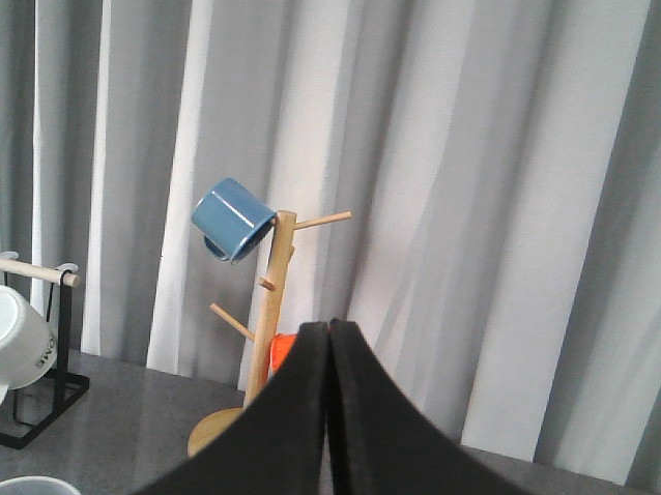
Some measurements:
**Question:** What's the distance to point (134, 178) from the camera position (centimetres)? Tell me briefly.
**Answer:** 69.6 cm.

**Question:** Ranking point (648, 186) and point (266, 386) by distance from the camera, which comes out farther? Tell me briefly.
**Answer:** I'd go with point (648, 186).

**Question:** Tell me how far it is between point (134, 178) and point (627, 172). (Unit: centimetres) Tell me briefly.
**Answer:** ~62.0 cm

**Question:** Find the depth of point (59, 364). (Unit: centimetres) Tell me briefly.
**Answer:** Looks like 60.3 cm.

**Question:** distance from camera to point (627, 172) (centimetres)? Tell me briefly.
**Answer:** Roughly 59.7 cm.

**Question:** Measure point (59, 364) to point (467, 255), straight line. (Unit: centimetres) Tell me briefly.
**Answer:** Close to 50.9 cm.

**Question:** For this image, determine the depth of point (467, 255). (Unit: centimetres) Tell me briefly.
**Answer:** 65.0 cm.

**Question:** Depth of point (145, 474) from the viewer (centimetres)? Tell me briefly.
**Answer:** About 54.4 cm.

